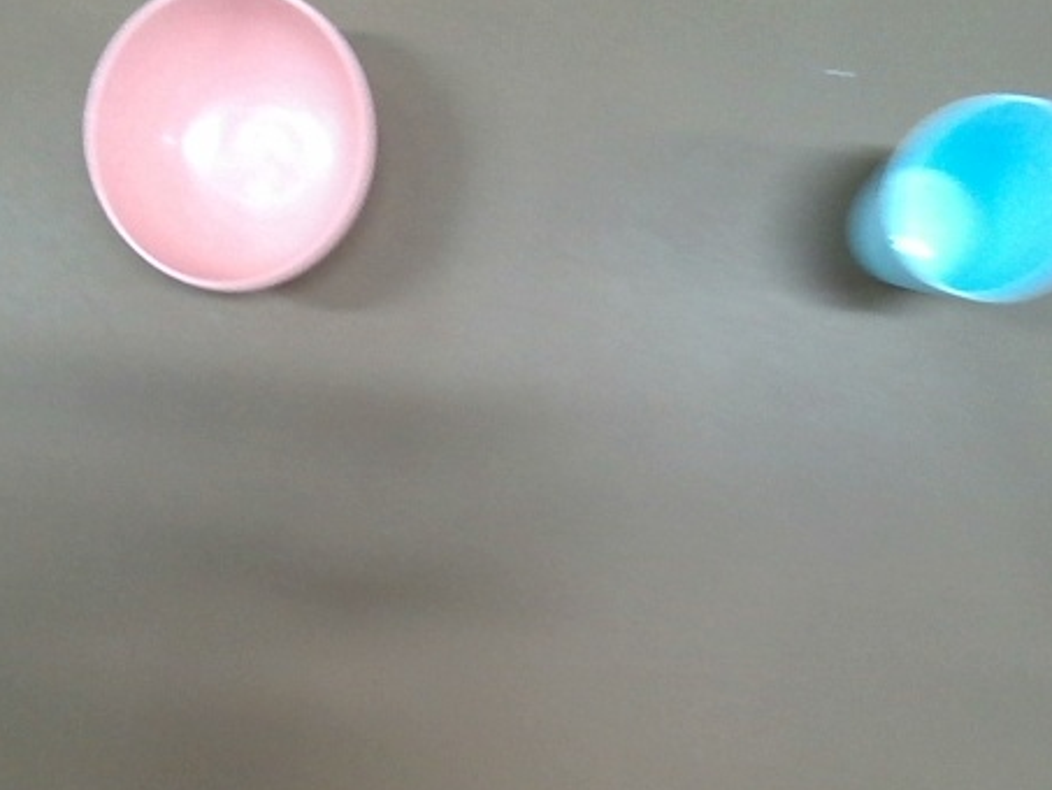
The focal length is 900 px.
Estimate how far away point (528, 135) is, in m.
0.444
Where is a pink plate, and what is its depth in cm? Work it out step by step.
Pixel: (226, 108)
Edge pixels: (84, 133), (375, 133)
Apparent span = 375 − 84 = 291 px
Real span ≈ 13.9 cm
Depth = focal length × real span / apparent span = 900 × 13.9 / 291 = 43.0 cm
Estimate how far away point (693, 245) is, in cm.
44.3
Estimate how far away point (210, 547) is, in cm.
50.3
